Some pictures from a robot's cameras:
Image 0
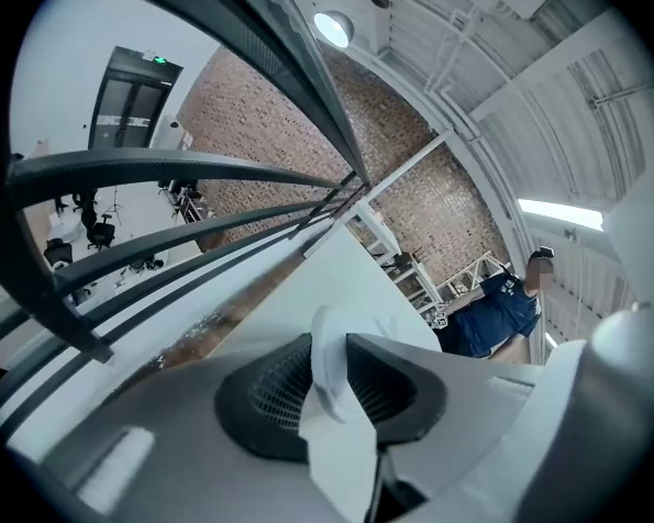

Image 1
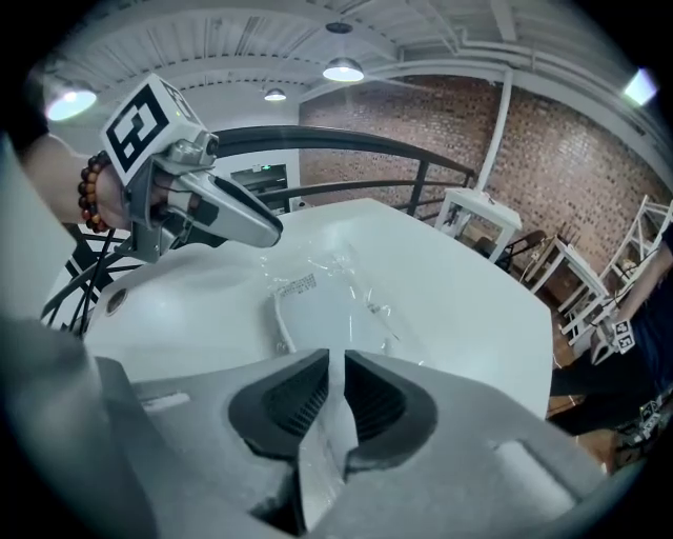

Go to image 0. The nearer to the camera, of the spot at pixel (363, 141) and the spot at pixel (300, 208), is the spot at pixel (300, 208).
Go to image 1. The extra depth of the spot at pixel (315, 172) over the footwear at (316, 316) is 418 centimetres.
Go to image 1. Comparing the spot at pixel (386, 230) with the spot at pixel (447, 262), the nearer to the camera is the spot at pixel (447, 262).
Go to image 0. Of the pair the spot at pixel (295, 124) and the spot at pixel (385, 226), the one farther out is the spot at pixel (295, 124).
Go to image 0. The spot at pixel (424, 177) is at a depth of 224 centimetres.
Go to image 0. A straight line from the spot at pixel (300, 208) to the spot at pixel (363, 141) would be 229 centimetres long.
